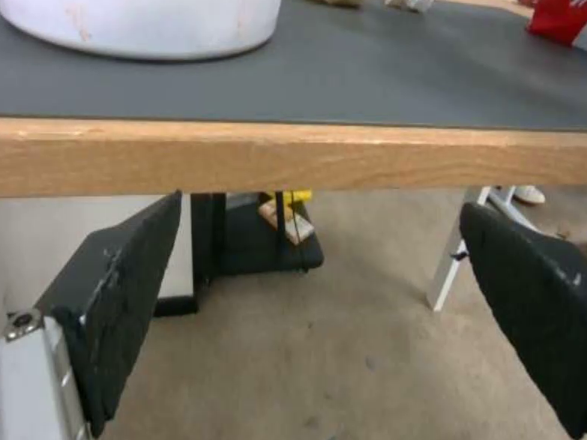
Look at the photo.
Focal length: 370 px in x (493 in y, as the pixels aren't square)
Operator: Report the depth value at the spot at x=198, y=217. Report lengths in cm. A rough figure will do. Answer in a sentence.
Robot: The camera sees the spot at x=198, y=217 at a depth of 106 cm.
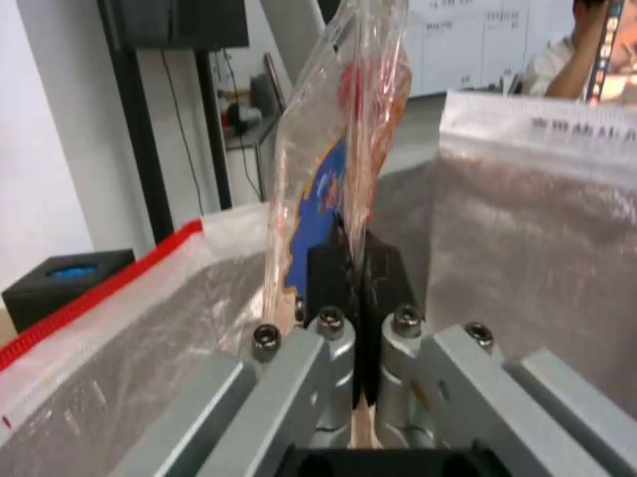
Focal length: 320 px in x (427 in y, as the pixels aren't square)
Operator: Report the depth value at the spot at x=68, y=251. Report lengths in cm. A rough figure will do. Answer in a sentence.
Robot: The camera sees the spot at x=68, y=251 at a depth of 78 cm.
